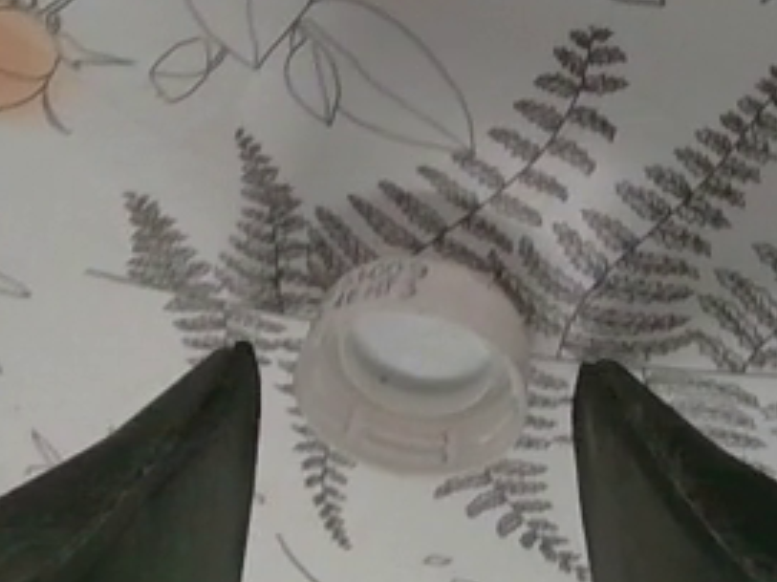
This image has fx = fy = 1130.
Can I get the width of the white bottle cap at <411, 365>, in centimetres? No need to be exact.
Answer: 3 cm
